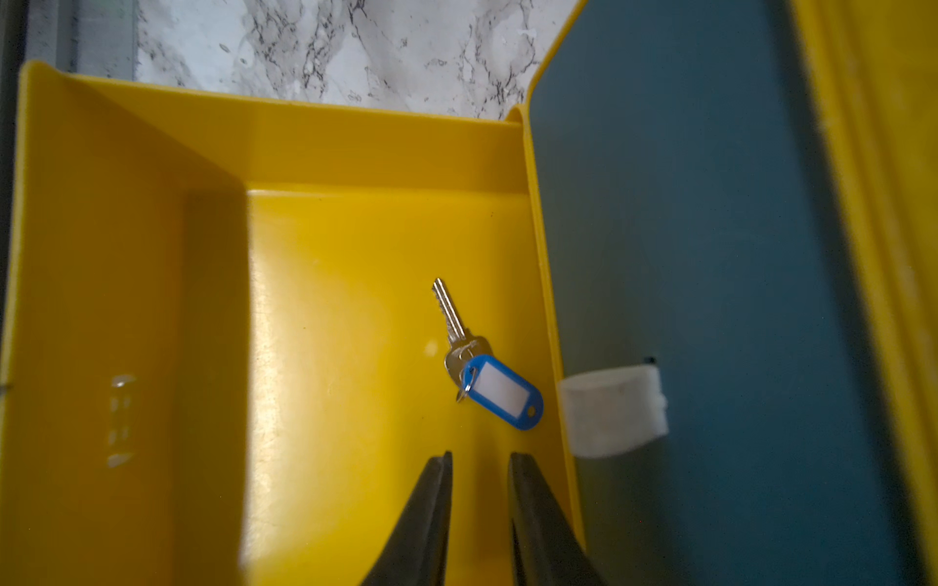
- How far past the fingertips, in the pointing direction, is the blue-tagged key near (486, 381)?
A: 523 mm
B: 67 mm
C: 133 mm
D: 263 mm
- B
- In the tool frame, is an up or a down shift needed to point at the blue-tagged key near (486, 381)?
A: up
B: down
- B
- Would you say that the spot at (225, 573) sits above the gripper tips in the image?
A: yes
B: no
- B
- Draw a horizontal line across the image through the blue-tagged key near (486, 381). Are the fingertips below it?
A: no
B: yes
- B
